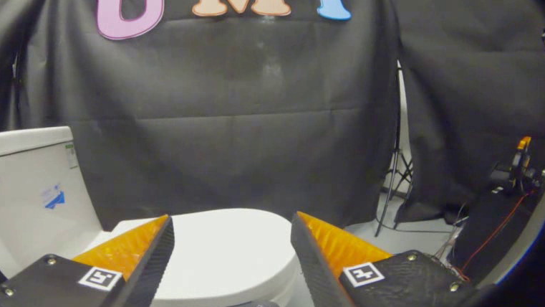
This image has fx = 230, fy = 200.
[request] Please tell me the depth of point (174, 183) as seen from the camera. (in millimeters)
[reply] About 708 millimeters
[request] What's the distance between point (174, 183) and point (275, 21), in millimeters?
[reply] About 721 millimeters
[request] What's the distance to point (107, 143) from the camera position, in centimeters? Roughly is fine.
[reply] About 64 centimeters
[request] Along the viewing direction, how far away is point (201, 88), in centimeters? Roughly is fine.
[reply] About 69 centimeters
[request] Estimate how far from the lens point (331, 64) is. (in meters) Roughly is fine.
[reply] About 0.76 meters
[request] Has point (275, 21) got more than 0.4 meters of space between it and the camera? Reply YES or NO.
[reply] YES
